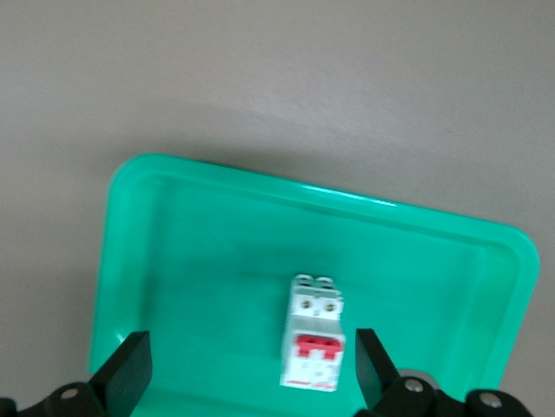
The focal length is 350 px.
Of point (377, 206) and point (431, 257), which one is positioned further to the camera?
point (431, 257)

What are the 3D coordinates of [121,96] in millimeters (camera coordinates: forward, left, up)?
(273, 124, 89)

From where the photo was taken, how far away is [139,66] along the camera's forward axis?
269 millimetres

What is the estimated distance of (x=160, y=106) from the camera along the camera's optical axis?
27.5 cm

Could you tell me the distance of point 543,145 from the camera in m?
0.28

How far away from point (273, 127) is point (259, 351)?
0.642 feet

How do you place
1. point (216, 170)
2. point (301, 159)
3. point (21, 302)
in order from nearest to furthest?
point (216, 170) → point (301, 159) → point (21, 302)

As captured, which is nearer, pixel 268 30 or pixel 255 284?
pixel 268 30

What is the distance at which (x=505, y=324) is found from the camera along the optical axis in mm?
273

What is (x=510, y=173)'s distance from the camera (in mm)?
282

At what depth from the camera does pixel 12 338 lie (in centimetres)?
31.2

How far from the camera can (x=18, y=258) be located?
11.74 inches

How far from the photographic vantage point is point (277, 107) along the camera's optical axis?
0.27m

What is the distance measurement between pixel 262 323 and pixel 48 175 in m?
0.22

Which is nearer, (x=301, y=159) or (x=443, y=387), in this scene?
(x=301, y=159)

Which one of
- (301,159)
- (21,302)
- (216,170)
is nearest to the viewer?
(216,170)

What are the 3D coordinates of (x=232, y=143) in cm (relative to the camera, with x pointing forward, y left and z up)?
(28.0, 3.6, 5.2)

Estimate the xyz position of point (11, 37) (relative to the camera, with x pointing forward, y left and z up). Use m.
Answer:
(0.265, 0.205, 0.131)

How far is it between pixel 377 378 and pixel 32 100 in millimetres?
312

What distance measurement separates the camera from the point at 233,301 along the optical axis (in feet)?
1.00

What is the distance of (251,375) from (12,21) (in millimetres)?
348

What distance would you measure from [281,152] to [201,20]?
4.60 inches

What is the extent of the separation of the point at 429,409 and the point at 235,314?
228 mm
